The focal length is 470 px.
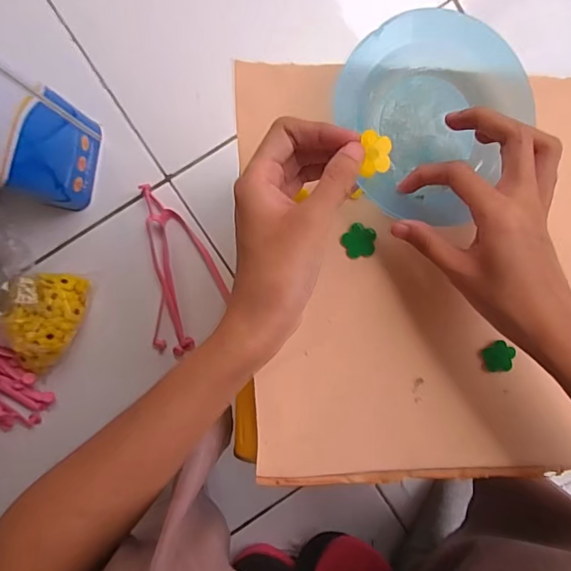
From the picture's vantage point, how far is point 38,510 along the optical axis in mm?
245

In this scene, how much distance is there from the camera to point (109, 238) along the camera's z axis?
56.9 cm

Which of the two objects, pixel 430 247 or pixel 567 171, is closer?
pixel 430 247

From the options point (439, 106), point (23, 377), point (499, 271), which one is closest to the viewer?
point (499, 271)

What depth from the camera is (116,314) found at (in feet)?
1.902

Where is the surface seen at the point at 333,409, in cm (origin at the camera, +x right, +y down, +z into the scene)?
(3.5, 8.7, 32.2)

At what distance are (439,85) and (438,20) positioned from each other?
0.039 meters

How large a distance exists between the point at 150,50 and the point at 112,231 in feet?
0.721

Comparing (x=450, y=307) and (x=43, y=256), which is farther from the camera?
(x=43, y=256)

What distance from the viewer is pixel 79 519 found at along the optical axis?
0.244 m

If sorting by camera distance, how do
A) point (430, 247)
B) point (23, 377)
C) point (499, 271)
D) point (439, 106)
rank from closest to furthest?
point (499, 271), point (430, 247), point (439, 106), point (23, 377)

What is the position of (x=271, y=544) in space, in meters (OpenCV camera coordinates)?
(-0.015, 0.321, 0.565)

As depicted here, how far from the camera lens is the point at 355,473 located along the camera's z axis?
0.321 m

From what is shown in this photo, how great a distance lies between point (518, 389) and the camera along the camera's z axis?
314 mm

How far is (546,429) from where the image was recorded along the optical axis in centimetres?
31.1

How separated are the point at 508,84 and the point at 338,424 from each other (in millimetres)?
251

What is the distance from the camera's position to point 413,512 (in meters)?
0.558

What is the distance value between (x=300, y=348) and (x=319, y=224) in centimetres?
11.4

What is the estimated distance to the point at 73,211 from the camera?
1.861ft

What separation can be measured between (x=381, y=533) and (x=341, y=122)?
496mm

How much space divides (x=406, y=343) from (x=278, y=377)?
0.093m

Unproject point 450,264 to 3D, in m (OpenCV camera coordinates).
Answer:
(0.097, -0.012, 0.265)

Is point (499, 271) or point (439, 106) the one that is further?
point (439, 106)
